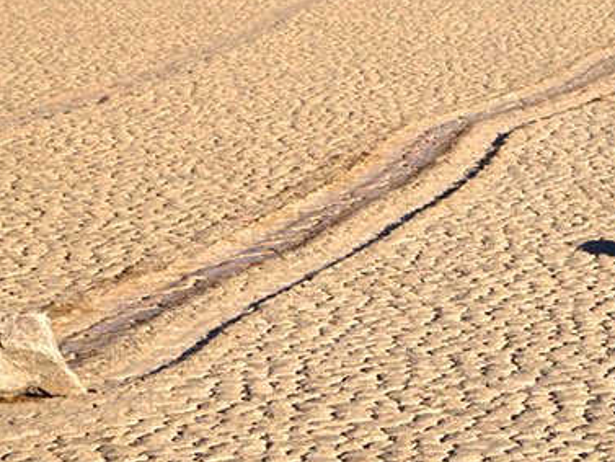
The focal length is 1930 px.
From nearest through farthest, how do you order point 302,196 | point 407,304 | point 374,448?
point 374,448 < point 407,304 < point 302,196

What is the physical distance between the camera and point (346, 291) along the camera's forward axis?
18.1 feet

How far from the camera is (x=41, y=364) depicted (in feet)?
15.1

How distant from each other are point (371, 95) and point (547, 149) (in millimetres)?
1453

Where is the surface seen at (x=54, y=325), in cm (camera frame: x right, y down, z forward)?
(-68, 25, 528)

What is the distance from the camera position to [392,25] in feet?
35.2

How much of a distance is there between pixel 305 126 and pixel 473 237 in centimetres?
197

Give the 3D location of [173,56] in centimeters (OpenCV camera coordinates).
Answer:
(-66, -87, 973)

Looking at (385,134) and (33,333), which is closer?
(33,333)

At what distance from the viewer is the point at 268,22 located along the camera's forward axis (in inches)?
429

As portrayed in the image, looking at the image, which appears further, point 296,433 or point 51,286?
point 51,286

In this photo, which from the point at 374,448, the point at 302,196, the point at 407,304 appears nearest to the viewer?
the point at 374,448

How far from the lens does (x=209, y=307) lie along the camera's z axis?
5415 millimetres

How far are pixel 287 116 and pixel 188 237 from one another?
2.06 meters

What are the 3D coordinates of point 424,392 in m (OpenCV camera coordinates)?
(0.28, 0.39, 4.65)

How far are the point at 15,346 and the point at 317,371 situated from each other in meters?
0.75

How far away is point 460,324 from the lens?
5.20m

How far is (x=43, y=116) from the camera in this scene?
8.23 metres

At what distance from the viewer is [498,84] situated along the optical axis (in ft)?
29.0

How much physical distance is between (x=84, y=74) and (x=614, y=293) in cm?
437

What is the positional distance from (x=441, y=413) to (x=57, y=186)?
273cm

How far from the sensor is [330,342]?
5058 millimetres

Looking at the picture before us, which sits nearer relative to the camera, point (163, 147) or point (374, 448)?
point (374, 448)
